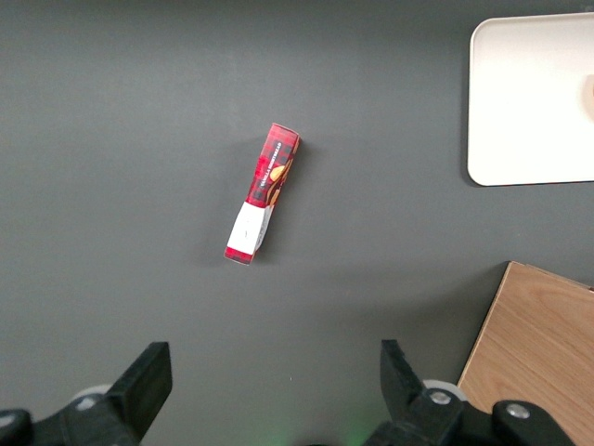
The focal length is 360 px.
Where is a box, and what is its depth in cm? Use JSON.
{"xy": [262, 194], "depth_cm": 52.3}
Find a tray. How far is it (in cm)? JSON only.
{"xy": [534, 103], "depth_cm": 59.8}
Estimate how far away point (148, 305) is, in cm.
65.4
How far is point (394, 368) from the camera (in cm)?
12.1
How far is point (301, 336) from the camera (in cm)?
66.4
